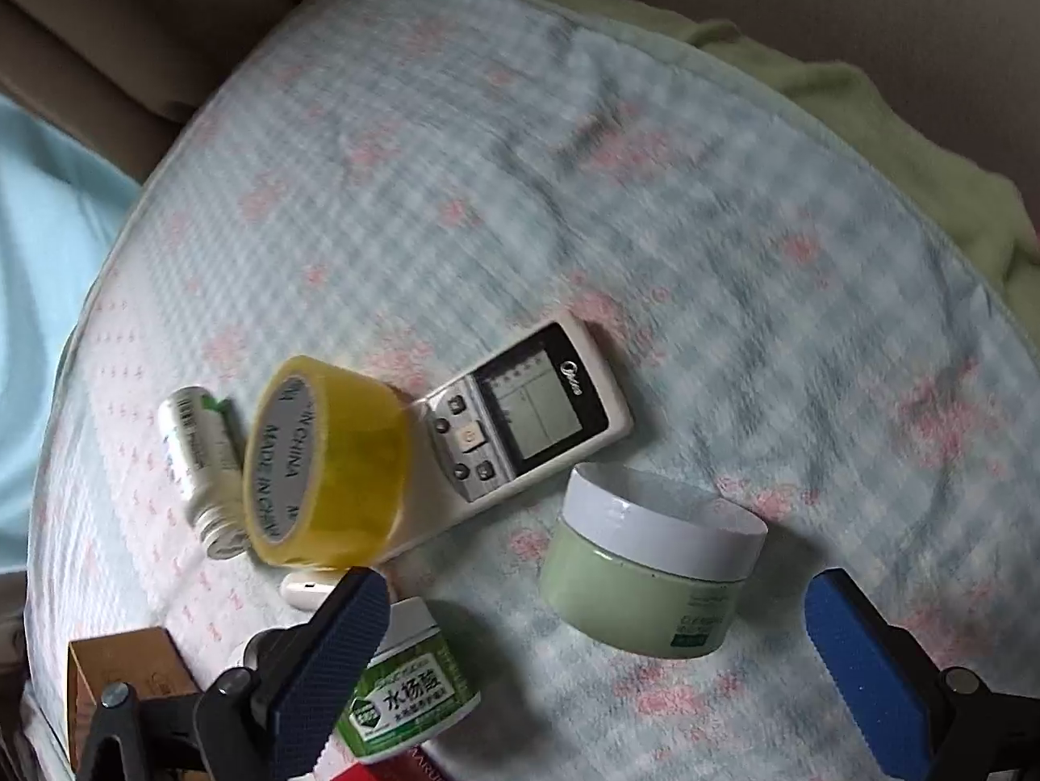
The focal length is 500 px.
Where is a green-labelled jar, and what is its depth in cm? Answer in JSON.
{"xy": [649, 560], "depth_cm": 13.3}
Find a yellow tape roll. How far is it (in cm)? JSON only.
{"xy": [326, 466], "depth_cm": 16.8}
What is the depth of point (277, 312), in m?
0.257
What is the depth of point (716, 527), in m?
0.135
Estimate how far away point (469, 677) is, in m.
0.212
